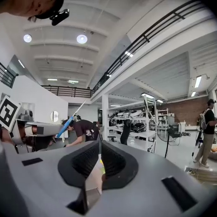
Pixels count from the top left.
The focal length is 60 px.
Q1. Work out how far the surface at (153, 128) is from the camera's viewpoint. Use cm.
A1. Depth: 543.2 cm.

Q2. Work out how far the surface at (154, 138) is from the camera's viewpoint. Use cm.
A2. Depth: 195.9 cm.

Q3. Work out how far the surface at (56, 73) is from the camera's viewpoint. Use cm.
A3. Depth: 538.3 cm.

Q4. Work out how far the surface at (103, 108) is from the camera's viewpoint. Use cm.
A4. Depth: 313.8 cm.

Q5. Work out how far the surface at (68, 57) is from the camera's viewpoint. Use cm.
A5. Depth: 403.2 cm.

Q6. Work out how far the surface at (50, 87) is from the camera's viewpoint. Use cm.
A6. Depth: 383.9 cm.

